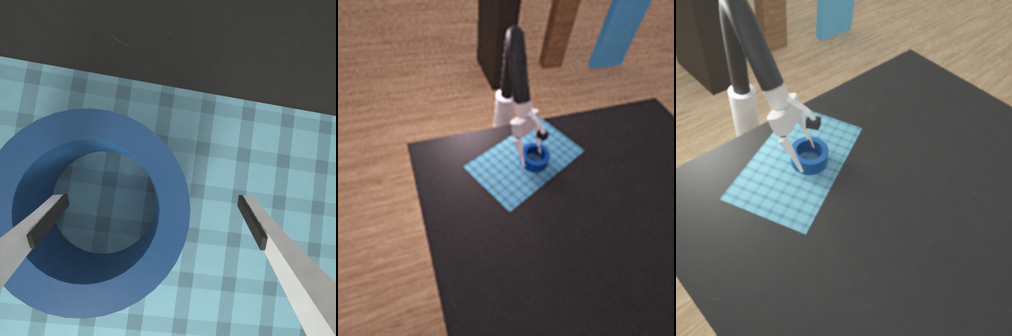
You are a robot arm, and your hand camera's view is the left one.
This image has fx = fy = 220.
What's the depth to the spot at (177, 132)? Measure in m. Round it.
0.17 metres
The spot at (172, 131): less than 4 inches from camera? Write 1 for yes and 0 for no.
0
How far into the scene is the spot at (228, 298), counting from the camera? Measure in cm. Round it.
17 centimetres
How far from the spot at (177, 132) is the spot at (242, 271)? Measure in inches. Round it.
5 inches
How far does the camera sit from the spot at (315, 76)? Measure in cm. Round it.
19 centimetres
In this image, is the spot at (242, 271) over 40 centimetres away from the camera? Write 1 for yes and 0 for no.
0
